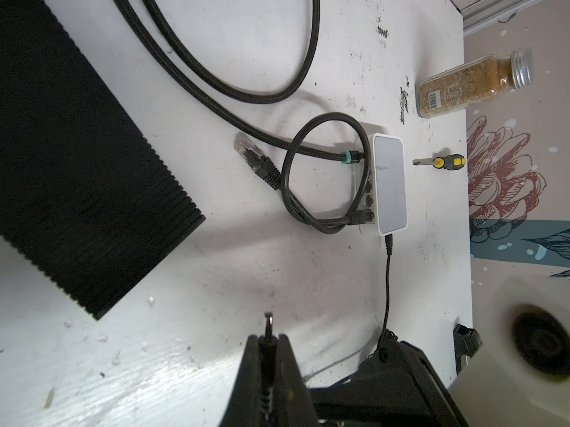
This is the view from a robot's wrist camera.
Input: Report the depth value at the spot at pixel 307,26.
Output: 0.22 meters
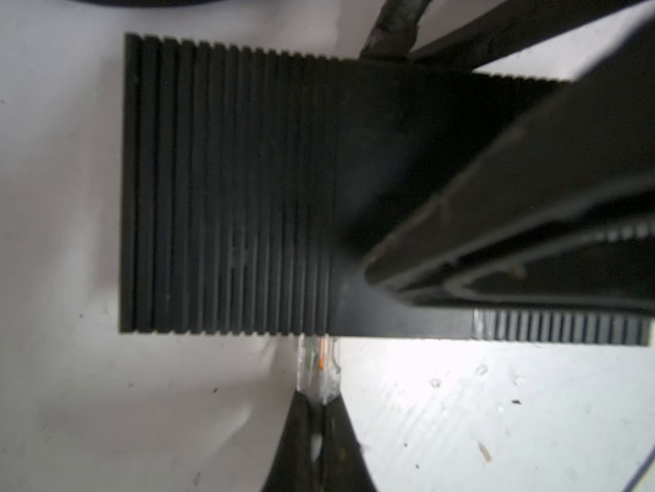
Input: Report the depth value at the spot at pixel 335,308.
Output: 0.07 meters
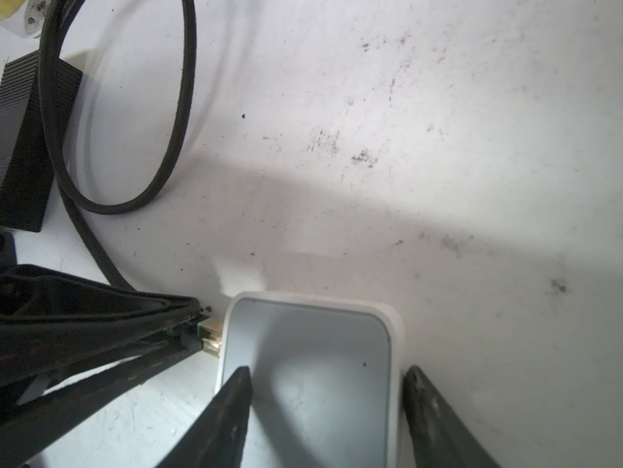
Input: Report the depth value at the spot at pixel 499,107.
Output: 0.10 meters
